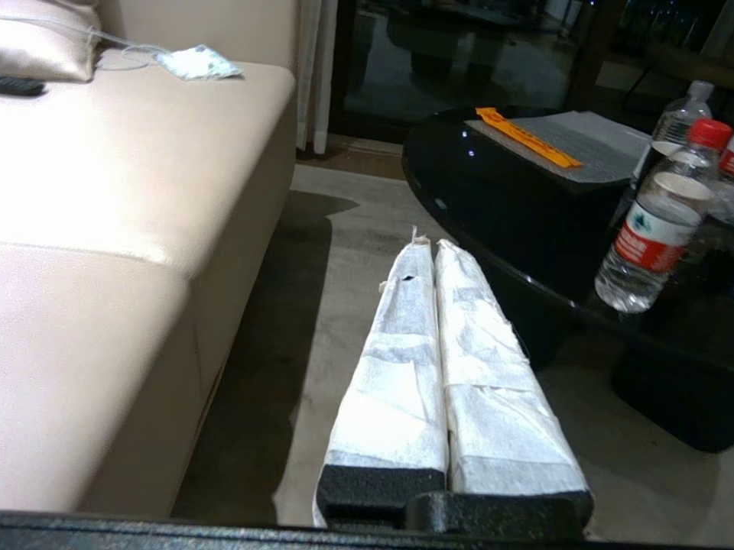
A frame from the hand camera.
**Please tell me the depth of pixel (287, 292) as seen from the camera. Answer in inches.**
I'd say 46.8 in.

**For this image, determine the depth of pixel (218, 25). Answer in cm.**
111.1 cm from the camera.

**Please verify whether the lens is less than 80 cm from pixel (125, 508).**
Yes

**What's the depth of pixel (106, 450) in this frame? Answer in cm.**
36.2 cm, roughly.

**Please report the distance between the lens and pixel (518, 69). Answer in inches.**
Somewhere near 73.6 in.

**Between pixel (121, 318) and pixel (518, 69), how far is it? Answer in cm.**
They're about 181.9 cm apart.

